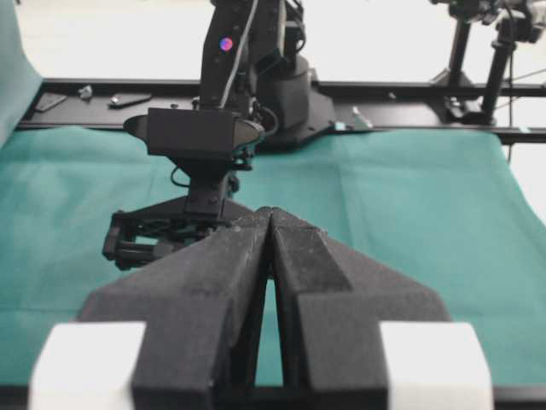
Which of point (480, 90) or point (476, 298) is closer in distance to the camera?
point (476, 298)

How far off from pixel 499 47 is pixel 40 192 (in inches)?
25.23

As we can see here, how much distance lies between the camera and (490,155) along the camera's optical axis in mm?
674

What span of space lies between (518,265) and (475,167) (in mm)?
163

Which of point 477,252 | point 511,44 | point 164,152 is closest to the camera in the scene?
point 164,152

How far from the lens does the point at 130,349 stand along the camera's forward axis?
49mm

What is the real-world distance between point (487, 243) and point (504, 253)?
1.9cm

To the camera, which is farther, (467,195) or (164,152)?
(467,195)

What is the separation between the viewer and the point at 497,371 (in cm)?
43.8

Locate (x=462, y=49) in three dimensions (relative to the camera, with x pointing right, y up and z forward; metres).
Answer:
(0.305, 0.233, 0.826)

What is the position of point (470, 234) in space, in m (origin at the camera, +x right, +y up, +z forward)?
(0.215, -0.034, 0.561)

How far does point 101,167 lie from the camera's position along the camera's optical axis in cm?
64.4

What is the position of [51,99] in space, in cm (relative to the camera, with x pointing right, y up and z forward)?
(-30.9, 14.9, 79.1)

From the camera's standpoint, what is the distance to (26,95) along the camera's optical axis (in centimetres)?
74.8

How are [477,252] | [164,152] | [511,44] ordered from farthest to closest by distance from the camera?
[511,44] > [477,252] > [164,152]

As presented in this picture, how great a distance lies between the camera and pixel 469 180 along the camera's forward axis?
63.6 centimetres

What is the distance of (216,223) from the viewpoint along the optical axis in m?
0.38

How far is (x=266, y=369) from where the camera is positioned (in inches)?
16.70

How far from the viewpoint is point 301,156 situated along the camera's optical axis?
0.68m

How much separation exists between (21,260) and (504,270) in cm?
46.5

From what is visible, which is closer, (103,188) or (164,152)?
(164,152)

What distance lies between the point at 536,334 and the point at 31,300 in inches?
17.44

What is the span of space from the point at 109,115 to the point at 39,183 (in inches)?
6.94
